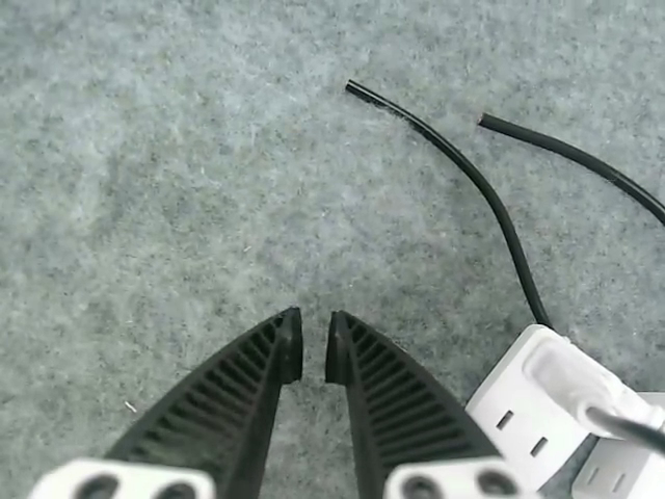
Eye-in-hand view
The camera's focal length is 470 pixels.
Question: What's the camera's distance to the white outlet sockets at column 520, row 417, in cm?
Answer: 15.5 cm

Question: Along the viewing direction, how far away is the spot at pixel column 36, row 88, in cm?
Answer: 16.0 cm

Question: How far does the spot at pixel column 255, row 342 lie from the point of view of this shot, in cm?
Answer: 11.4 cm

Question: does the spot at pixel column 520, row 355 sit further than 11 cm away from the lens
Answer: Yes

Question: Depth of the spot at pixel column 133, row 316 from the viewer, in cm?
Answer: 15.1 cm

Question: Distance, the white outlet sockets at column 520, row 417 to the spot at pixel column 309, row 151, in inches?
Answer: 4.6 in

